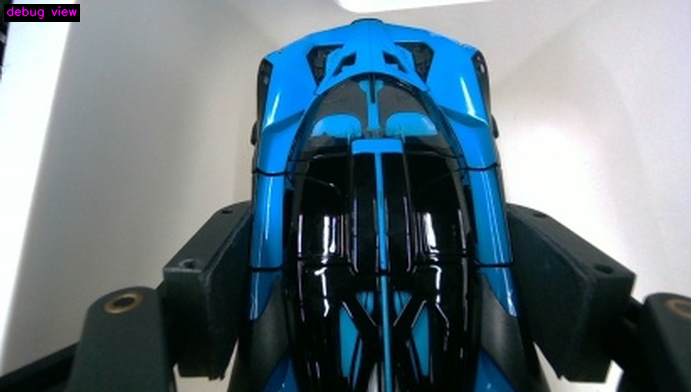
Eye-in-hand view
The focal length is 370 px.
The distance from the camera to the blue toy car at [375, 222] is 70 mm.
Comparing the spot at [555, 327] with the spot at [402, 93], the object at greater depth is the spot at [402, 93].
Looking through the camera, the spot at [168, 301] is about 61 mm away.
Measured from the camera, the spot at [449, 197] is 75 mm away.
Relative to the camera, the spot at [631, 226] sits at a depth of 180 mm.
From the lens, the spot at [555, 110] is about 198 mm away.
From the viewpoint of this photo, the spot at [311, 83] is 90 mm away.
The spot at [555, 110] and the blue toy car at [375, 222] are 175 mm apart.
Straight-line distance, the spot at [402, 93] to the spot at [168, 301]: 65 mm.
